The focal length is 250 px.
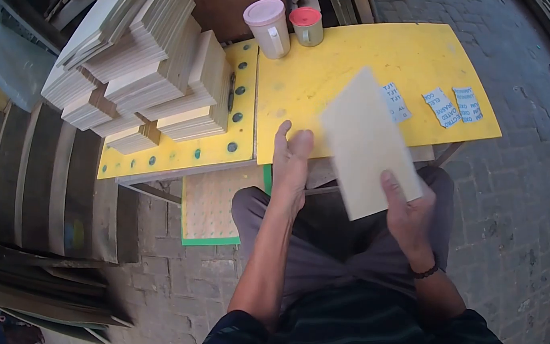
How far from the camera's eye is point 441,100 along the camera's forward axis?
0.46m

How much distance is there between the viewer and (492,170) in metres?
0.84

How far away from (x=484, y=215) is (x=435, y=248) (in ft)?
2.21

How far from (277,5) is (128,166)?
1.990ft

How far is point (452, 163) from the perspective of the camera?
926 millimetres

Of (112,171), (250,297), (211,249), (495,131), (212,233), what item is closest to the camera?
(250,297)

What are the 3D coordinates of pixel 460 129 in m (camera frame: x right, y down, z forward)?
(0.416, -0.096, 0.435)

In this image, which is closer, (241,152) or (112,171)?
(241,152)

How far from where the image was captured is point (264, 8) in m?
0.49

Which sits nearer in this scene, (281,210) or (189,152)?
(281,210)

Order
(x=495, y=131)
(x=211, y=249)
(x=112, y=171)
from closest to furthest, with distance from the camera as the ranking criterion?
1. (x=495, y=131)
2. (x=112, y=171)
3. (x=211, y=249)

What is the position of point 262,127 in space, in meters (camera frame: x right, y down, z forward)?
(-0.029, -0.101, 0.563)

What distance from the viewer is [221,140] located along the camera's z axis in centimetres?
58.4

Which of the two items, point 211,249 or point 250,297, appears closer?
point 250,297

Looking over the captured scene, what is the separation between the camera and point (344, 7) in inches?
20.94

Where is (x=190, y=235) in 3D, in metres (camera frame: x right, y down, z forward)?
(-0.340, 0.252, 0.919)

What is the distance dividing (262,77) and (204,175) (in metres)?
0.52

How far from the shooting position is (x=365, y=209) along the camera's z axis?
1.172 ft

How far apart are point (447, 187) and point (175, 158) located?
69.8cm

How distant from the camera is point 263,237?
1.195 ft

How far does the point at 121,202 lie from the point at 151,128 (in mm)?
748

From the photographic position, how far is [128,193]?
1138 mm

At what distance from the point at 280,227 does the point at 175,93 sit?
307 mm
